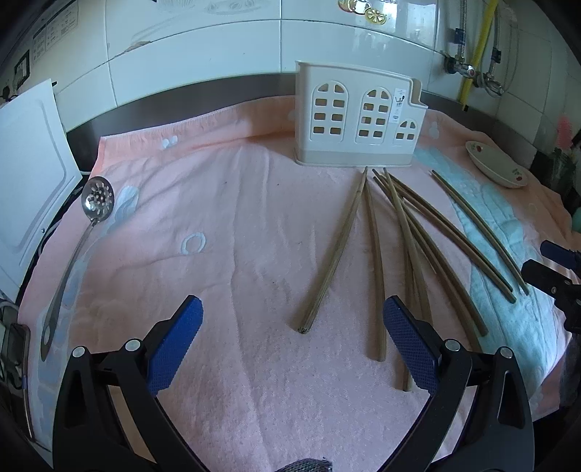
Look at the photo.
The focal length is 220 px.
Input: Tell me by how much the surface at column 260, row 78 is farther from the camera than the loose chopstick at column 337, row 253. Measure in m.
Output: Approx. 0.116 m
Input: I need to know which is nearer the camera, the surface at column 296, row 416 or the surface at column 281, row 117.
Output: The surface at column 296, row 416
Input: Can you tell how far the surface at column 415, row 87 is from the camera? Measure in m.
Output: Approx. 0.254 m
